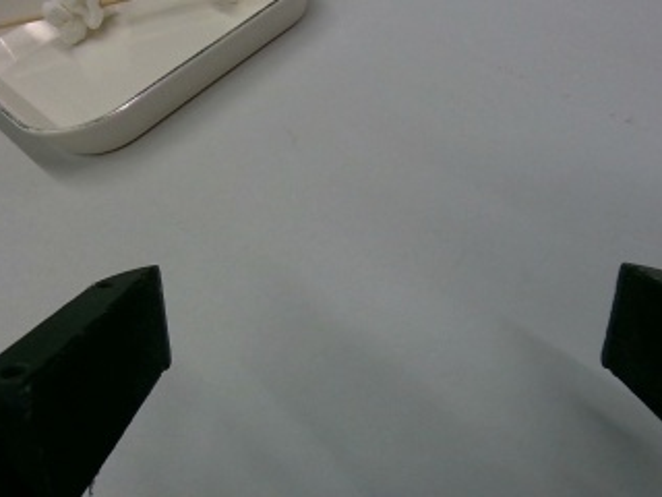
Estimate depth: the point at (545, 96). In centimetres, please. No need to be exact. Leave out the unit. -> 16
Report the depth value at the point at (112, 359). In centimetres, please. No need to be exact. Leave out the unit. -> 7
In this photo, does the point at (212, 471) lie less than 23 cm from the point the shot was taken from? -> yes
Need depth of the point at (501, 121) from the camera. In centimetres, please. No need to be exact. Leave out the unit. -> 16
Where along the depth axis is the point at (427, 336), counting from the camera? In centimetres, please. No need to be exact. Leave out the unit. -> 12
From this vantage point, how far off is the point at (379, 309)? In centimetres, please. No need to be exact. Leave out the unit. -> 12
What's the depth of the point at (222, 141) in this frame? In centimetres, please. No need to be exact. Leave out the unit. -> 17
